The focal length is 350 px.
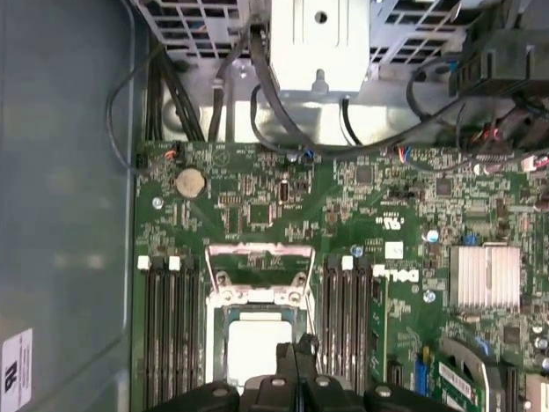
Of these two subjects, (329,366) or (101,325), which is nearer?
(101,325)

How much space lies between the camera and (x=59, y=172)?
6.39 inches

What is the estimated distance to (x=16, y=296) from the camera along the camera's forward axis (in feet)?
0.44

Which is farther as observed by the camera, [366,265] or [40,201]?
[366,265]

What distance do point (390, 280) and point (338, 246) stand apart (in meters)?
0.04

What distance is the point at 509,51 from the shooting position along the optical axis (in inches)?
7.01

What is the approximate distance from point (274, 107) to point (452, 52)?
0.464 ft

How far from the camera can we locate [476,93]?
20.1 centimetres

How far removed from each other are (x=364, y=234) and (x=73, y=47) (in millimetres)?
208

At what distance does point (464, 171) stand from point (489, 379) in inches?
5.51

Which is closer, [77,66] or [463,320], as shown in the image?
[77,66]

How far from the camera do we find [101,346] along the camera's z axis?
0.20 m

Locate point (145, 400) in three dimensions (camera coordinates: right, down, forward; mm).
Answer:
(-91, 137, 241)

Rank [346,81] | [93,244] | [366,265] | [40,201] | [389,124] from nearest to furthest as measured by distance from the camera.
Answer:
[40,201] < [346,81] < [93,244] < [366,265] < [389,124]

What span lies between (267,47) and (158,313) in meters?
0.19

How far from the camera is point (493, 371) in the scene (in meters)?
0.18

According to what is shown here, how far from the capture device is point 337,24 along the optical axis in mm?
171

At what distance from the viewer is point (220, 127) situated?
26.5cm

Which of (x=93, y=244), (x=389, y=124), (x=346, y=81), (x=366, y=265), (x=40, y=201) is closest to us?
(x=40, y=201)

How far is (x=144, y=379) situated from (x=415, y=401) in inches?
8.07

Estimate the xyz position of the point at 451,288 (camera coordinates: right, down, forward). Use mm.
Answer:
(127, 59, 247)

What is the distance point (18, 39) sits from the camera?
13.6cm

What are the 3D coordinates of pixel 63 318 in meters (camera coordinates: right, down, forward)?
(-0.102, 0.054, 0.166)
